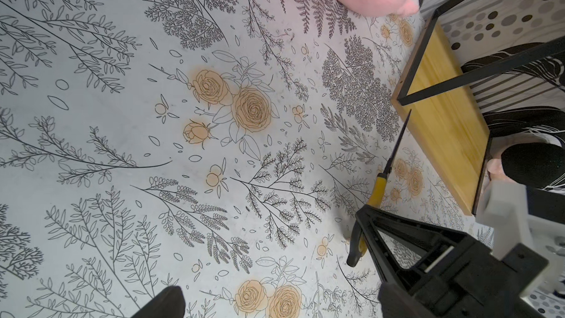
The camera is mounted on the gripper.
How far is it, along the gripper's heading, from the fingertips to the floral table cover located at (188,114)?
108 mm.
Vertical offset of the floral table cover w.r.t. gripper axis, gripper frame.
Up 51 mm.
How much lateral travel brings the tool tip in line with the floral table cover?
Left 70 mm.
